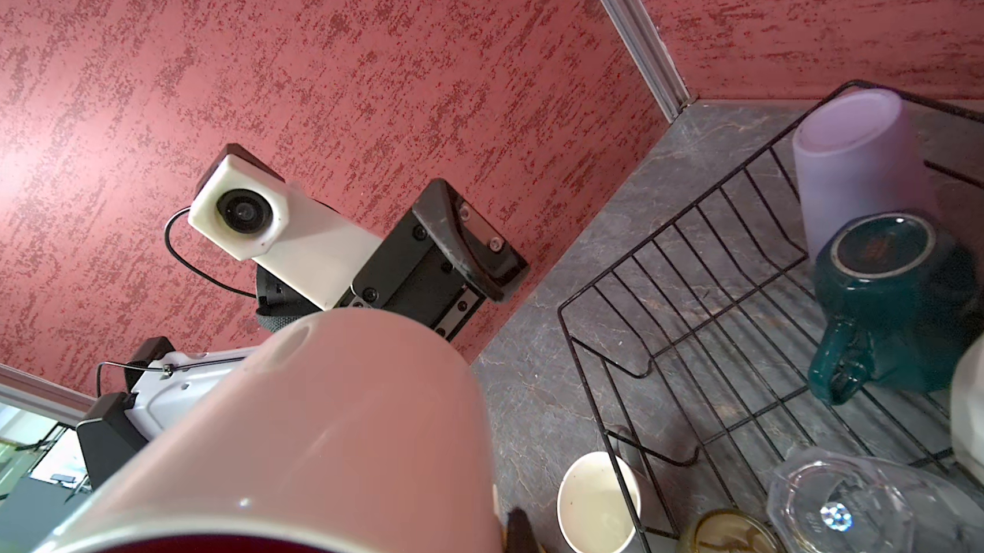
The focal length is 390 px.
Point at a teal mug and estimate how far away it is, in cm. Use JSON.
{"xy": [897, 288], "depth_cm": 23.2}
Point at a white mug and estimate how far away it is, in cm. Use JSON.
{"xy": [592, 514], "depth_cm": 36.2}
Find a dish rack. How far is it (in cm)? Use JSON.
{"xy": [693, 329], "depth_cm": 44.1}
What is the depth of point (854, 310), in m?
0.254
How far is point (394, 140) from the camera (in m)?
0.618
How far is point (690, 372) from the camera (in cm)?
42.4
